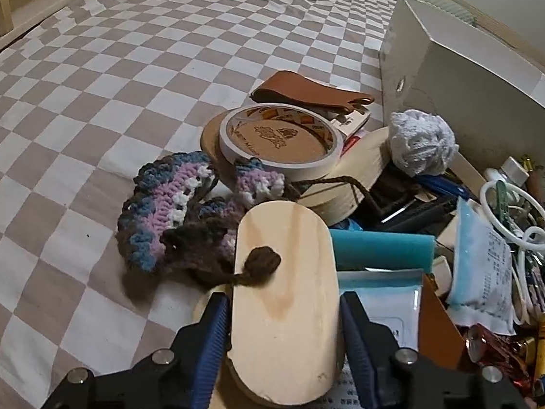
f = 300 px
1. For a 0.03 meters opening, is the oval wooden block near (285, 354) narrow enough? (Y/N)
N
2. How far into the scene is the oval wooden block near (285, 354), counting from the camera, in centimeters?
9.8 centimeters
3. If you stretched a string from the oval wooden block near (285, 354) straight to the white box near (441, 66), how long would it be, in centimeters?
24.2 centimeters
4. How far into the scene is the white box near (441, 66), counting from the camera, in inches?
7.7 inches
